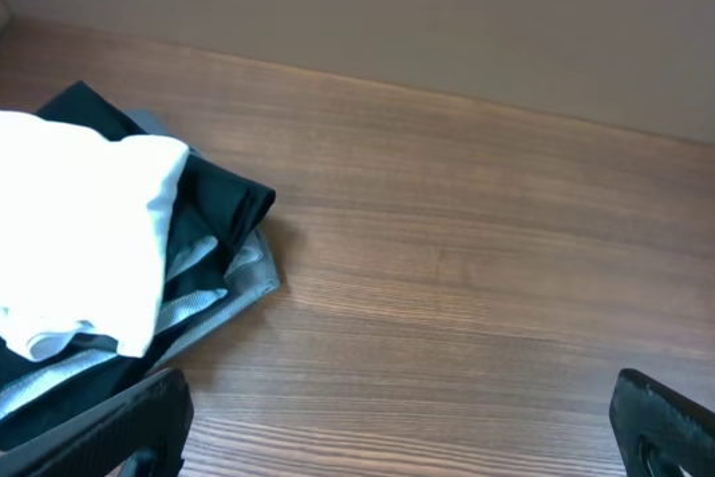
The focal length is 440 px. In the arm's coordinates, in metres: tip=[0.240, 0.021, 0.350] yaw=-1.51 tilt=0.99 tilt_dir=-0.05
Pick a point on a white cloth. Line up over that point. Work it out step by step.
White cloth: at (75, 189)
Where the gripper would land: (339, 465)
Offset right in the picture ≈ -0.235 m
Offset up in the picture ≈ 0.191 m
Picture right, in the arm's axes = (cos(yaw), sin(yaw)) = (cos(-1.51), sin(-1.51)) = (0.061, -0.998)
Picture up, in the arm's axes = (-sin(yaw), cos(yaw)) = (0.998, 0.061)
Move = offset right * picture right + offset up * picture up = -0.235 * (0.061, -0.998) + 0.191 * (0.998, 0.061) = (0.176, 0.246) m
Target = tip + move = (0.240, 0.021) + (0.176, 0.246) = (0.416, 0.267) m
Length of the move = sqrt(0.176^2 + 0.246^2) = 0.302 m
Lined up already (within 0.02 m)? 0.302 >= 0.02, so no
